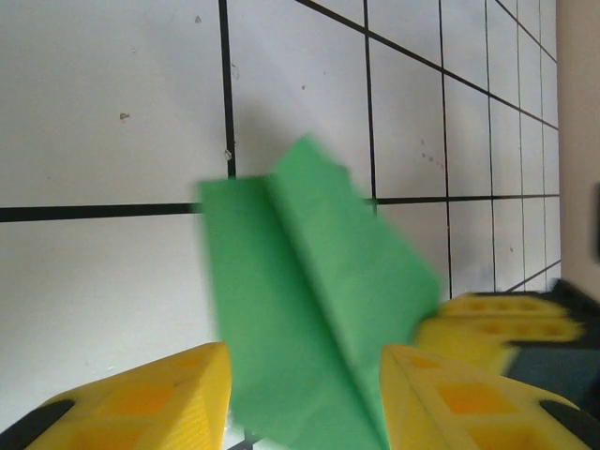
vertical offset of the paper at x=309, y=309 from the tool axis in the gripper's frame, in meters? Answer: 0.041m down
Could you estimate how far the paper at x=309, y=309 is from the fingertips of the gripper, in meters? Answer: 0.083m
